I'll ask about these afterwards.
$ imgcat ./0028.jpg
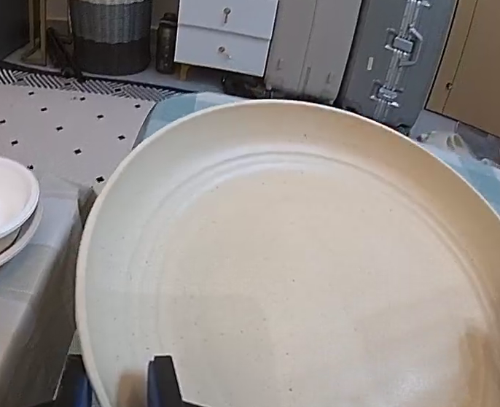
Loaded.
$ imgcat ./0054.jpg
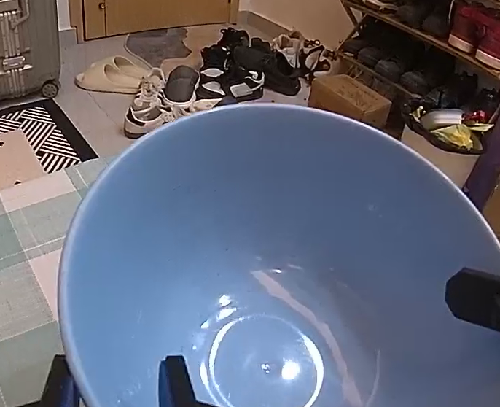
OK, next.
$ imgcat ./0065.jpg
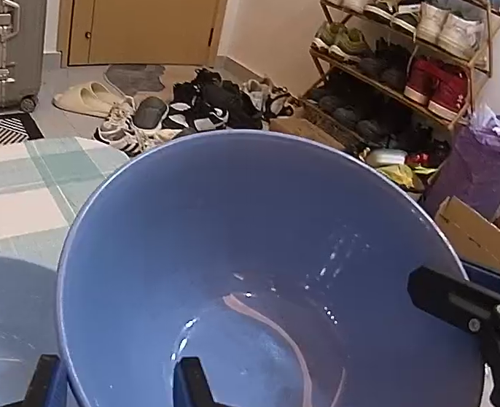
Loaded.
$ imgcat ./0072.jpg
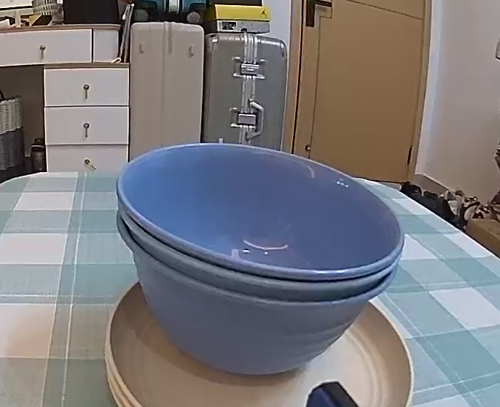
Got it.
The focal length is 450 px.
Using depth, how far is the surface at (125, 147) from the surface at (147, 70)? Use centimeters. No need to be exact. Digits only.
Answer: 40
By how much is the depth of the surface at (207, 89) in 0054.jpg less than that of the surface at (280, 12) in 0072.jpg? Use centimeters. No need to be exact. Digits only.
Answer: 81
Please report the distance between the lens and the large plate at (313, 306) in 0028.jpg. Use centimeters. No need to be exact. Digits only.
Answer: 20
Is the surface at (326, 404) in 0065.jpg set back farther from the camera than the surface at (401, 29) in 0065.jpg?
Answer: Nope.
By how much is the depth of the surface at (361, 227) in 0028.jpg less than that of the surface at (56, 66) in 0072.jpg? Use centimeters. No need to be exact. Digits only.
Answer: 169
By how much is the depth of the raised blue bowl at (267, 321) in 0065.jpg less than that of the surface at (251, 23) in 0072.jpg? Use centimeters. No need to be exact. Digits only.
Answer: 197
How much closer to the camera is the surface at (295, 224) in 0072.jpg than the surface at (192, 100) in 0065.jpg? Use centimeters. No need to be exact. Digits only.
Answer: 187
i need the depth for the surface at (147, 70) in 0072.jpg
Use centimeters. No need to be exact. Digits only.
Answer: 203
